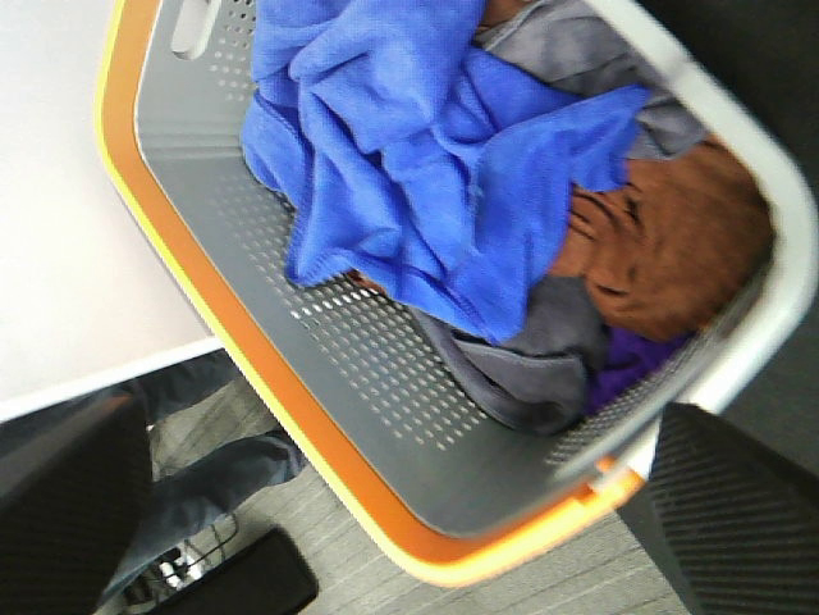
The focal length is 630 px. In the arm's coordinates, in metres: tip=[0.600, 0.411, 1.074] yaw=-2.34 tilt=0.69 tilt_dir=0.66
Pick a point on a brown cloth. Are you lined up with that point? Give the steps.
Brown cloth: pixel (678, 242)
Going straight down, the gripper lands at: (746, 231)
Error right in the image ≈ -0.033 m
Error up in the image ≈ -0.011 m
Image right, in the arm's axes = (cos(yaw), sin(yaw)) = (cos(-2.34), sin(-2.34)) = (-0.696, -0.718)
Image up, in the arm's axes = (-sin(yaw), cos(yaw)) = (0.718, -0.696)
Move = error right × image right + error up × image up = -0.033 × (-0.696, -0.718) + (-0.011) × (0.718, -0.696) = (0.015, 0.031) m
Target = tip + move = (0.600, 0.411) + (0.015, 0.031) = (0.615, 0.442) m
Length of the move = √(0.015² + 0.031²) = 0.034 m
Lined up (within 0.02 m)? 0.034 ≥ 0.02, so no
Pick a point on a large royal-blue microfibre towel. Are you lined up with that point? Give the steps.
Large royal-blue microfibre towel: pixel (410, 155)
Going straight down, the gripper lands at: (746, 231)
Error right in the image ≈ -0.194 m
Error up in the image ≈ 0.029 m
Image right, in the arm's axes = (cos(yaw), sin(yaw)) = (cos(-2.34), sin(-2.34)) = (-0.696, -0.718)
Image up, in the arm's axes = (-sin(yaw), cos(yaw)) = (0.718, -0.696)
Move = error right × image right + error up × image up = -0.194 × (-0.696, -0.718) + 0.029 × (0.718, -0.696) = (0.156, 0.119) m
Target = tip + move = (0.600, 0.411) + (0.156, 0.119) = (0.756, 0.530) m
Length of the move = √(0.156² + 0.119²) = 0.196 m
Lined up (within 0.02 m)? 0.196 ≥ 0.02, so no
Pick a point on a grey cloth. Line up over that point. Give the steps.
Grey cloth: pixel (538, 372)
Going straight down, the gripper lands at: (746, 231)
Error right in the image ≈ -0.093 m
Error up in the image ≈ -0.096 m
Image right, in the arm's axes = (cos(yaw), sin(yaw)) = (cos(-2.34), sin(-2.34)) = (-0.696, -0.718)
Image up, in the arm's axes = (-sin(yaw), cos(yaw)) = (0.718, -0.696)
Move = error right × image right + error up × image up = -0.093 × (-0.696, -0.718) + (-0.096) × (0.718, -0.696) = (-0.004, 0.134) m
Target = tip + move = (0.600, 0.411) + (-0.004, 0.134) = (0.596, 0.545) m
Length of the move = √((-0.004)² + 0.134²) = 0.134 m
Lined up before the move (within 0.02 m)? 0.134 ≥ 0.02, so no
